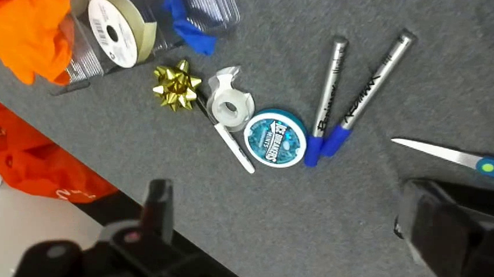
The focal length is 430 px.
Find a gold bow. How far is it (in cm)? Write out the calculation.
Pixel: (174, 89)
Opposite edges: (177, 63), (177, 109)
Size in pixels = 109 - 63 = 46 px
True size ~ 6.2 cm
Distance from the camera = focal length * true size / size in pixels = 430 * 6.2 / 46 = 58.0 cm
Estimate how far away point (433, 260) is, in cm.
13.8
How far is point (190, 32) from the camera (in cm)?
47.5
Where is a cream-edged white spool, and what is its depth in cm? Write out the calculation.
Pixel: (124, 34)
Opposite edges: (90, 3), (149, 55)
Size in pixels = sqrt((149 - 90)**2 + (55 - 3)**2) = 79 px
True size ~ 8.9 cm
Distance from the camera = focal length * true size / size in pixels = 430 * 8.9 / 79 = 48.4 cm
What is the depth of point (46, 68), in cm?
48.8
